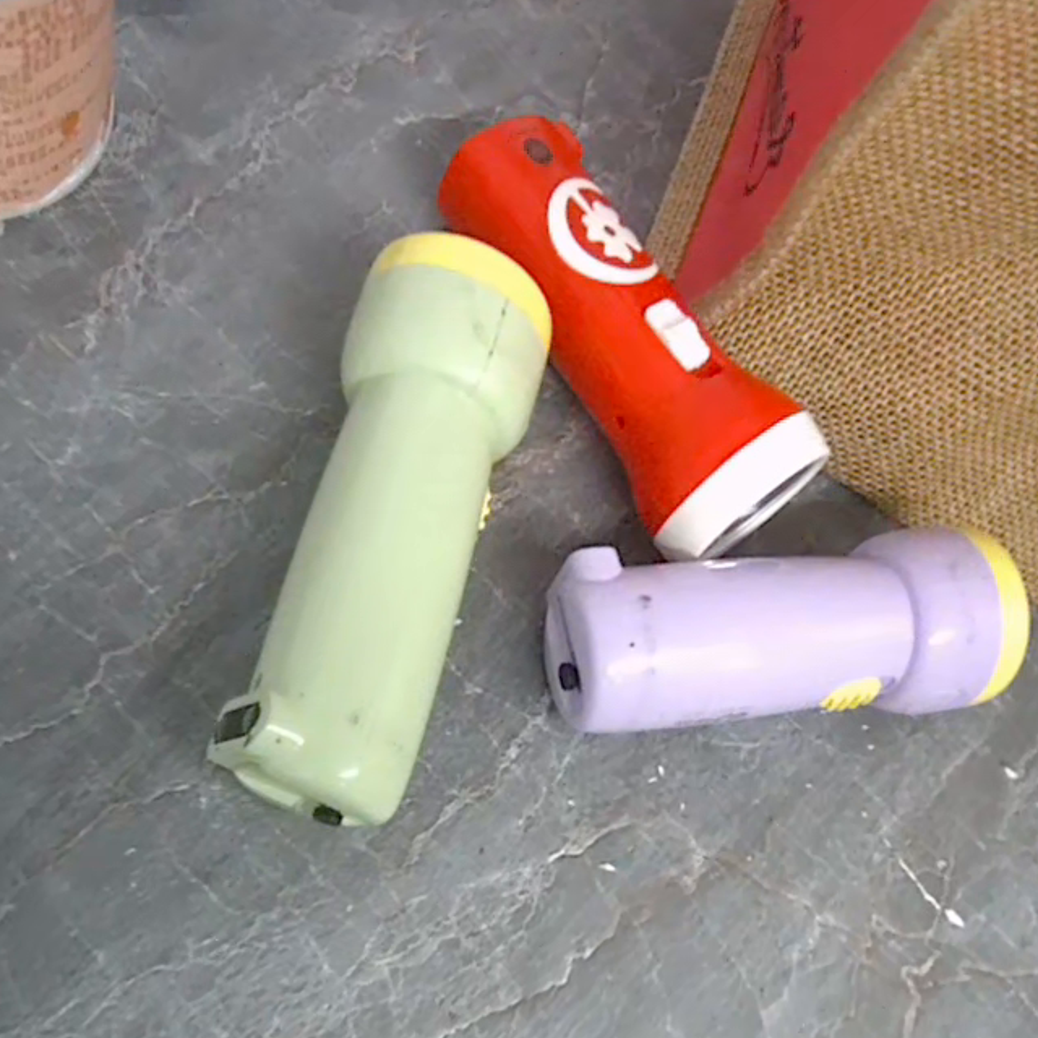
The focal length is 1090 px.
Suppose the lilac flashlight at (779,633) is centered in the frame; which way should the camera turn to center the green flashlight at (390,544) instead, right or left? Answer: left
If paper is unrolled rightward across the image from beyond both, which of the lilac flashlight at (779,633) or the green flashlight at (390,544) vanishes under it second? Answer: the lilac flashlight
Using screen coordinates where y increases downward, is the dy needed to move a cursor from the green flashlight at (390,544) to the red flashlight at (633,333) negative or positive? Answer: negative
